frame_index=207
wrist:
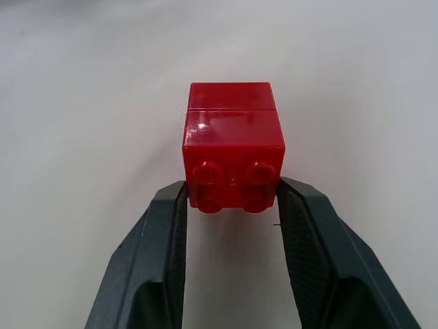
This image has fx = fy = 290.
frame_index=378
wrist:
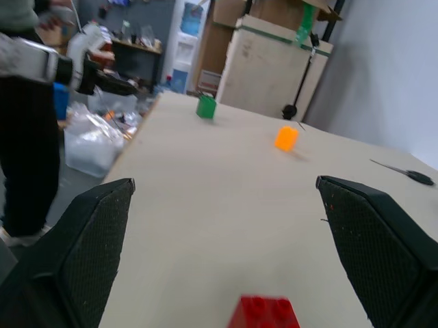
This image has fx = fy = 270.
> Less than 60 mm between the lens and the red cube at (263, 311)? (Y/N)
N.
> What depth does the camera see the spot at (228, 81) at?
~1317 mm.
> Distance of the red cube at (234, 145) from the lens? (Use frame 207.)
~88 mm.
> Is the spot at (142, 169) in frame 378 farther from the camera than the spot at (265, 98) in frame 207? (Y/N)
Y.
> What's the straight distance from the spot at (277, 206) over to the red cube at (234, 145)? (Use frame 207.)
~39 mm.
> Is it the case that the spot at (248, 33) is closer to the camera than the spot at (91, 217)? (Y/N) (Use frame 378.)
N.
